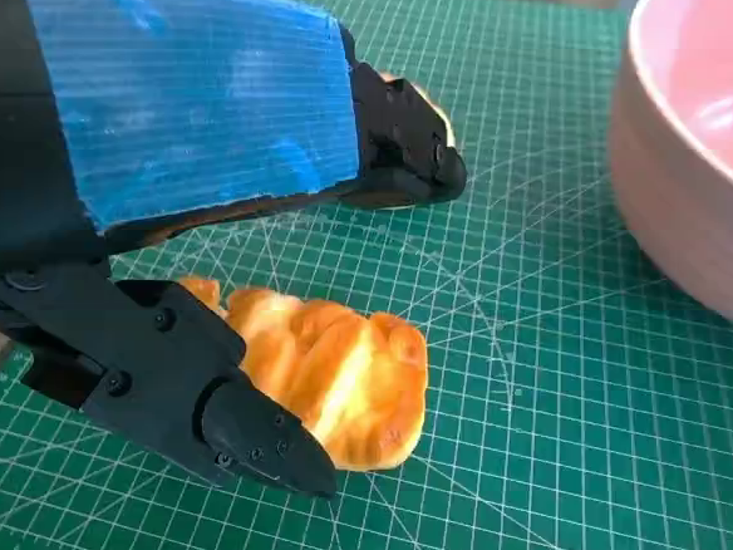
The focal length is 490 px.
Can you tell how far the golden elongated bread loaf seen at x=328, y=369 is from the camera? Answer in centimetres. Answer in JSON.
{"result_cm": 15.8}

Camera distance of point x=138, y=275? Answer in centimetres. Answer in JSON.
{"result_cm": 23.3}

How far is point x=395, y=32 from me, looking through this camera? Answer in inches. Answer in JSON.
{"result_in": 14.3}

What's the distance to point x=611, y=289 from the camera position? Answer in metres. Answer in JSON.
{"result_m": 0.232}

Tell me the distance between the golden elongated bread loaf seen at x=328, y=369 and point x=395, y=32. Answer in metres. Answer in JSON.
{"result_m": 0.297}

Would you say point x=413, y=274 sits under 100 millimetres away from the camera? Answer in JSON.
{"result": false}

